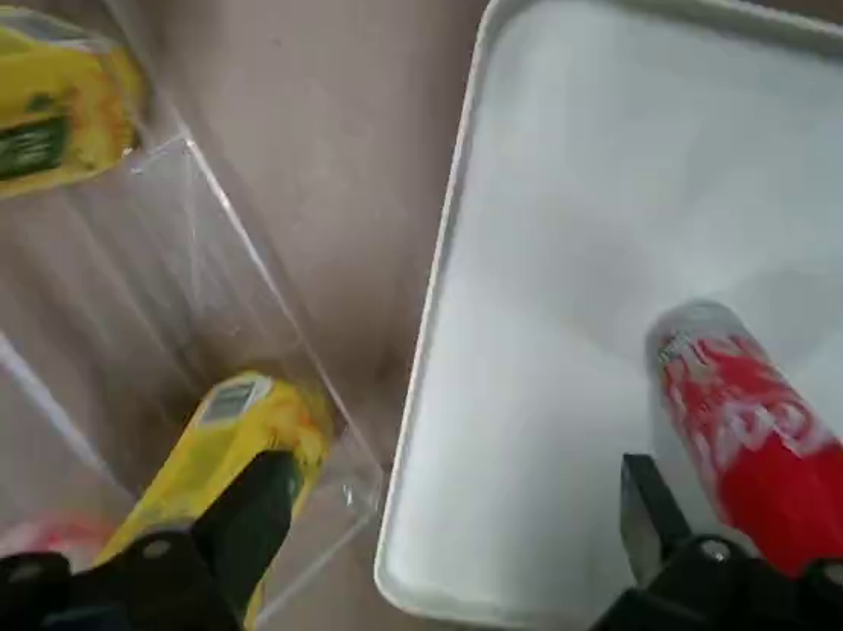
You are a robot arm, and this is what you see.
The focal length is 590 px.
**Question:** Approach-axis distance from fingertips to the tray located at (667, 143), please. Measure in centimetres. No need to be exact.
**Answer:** approximately 13 cm

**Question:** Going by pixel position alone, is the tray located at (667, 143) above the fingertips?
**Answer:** yes

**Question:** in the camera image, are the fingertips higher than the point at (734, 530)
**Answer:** yes

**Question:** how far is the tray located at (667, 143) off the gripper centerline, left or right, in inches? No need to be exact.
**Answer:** right 3 in

